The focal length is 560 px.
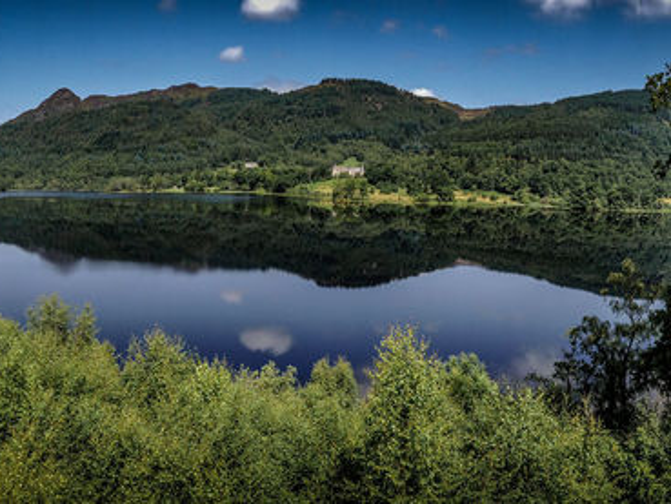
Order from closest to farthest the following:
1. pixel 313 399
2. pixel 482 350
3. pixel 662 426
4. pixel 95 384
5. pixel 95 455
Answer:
1. pixel 662 426
2. pixel 95 455
3. pixel 313 399
4. pixel 95 384
5. pixel 482 350

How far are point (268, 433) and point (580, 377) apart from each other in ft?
89.9

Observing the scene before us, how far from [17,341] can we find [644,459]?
48.6m

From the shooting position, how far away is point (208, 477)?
2531 cm

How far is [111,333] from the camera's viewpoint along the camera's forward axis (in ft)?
248

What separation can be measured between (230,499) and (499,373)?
119 feet

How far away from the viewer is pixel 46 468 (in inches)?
1026

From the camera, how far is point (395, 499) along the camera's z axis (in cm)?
1937

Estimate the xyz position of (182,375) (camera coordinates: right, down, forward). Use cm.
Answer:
(-1201, 1044, 5181)

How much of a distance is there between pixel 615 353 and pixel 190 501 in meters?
32.0

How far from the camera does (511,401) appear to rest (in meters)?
25.0

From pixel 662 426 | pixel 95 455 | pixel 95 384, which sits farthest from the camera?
pixel 95 384

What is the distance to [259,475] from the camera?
80.2 ft

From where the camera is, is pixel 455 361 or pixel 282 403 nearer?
pixel 282 403

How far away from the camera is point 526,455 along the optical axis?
2104 centimetres

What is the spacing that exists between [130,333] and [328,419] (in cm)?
5254

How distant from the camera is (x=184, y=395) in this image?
37.9 metres

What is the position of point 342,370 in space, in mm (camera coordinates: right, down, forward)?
(1185, 10865, 52920)

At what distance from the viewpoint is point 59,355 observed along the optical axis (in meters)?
54.6

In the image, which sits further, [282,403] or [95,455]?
[282,403]

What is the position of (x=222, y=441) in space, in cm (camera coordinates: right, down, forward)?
(-465, 848, 2711)

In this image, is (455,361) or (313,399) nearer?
(313,399)

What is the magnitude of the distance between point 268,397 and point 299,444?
1447cm
